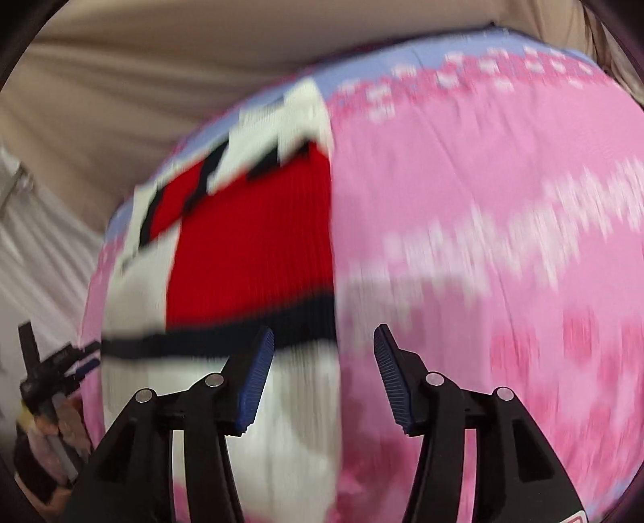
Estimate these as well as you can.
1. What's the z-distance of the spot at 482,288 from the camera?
14.3 centimeters.
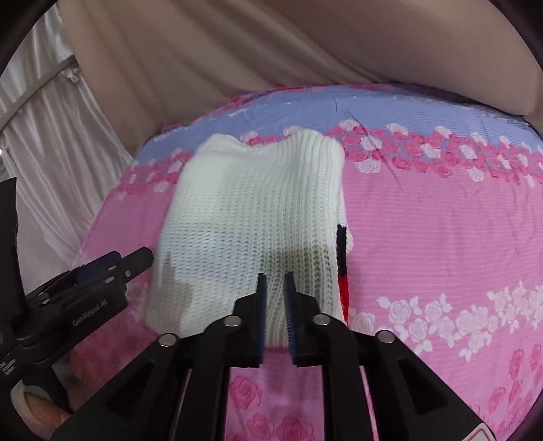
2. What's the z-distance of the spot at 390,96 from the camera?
35.8 centimeters.
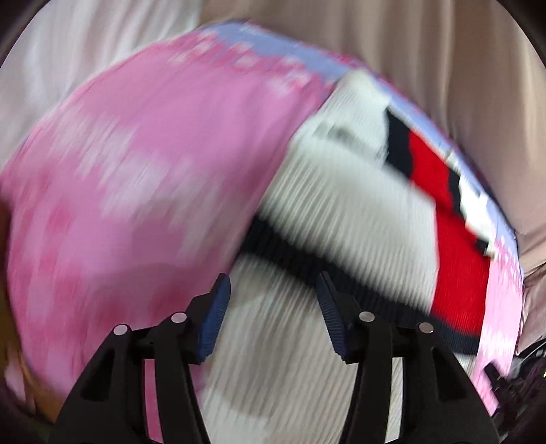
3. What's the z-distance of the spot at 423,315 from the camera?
16.9 centimeters.
